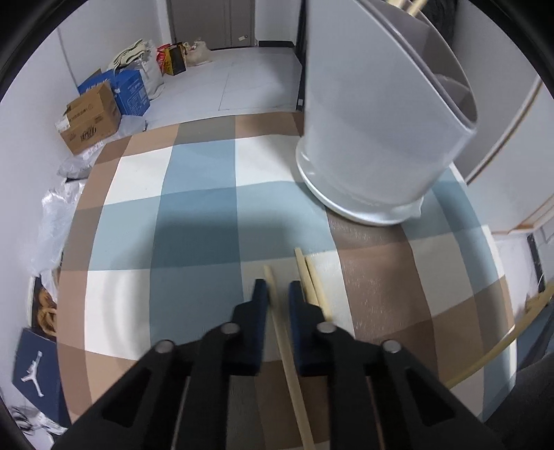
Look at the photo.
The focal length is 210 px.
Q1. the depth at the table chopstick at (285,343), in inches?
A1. 4.4

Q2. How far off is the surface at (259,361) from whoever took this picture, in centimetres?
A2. 6.6

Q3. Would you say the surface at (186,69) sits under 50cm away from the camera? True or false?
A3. False.

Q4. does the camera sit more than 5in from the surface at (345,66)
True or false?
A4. False.

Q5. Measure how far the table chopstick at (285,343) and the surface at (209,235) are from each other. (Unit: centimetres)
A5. 8.5

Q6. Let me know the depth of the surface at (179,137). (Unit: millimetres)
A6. 188

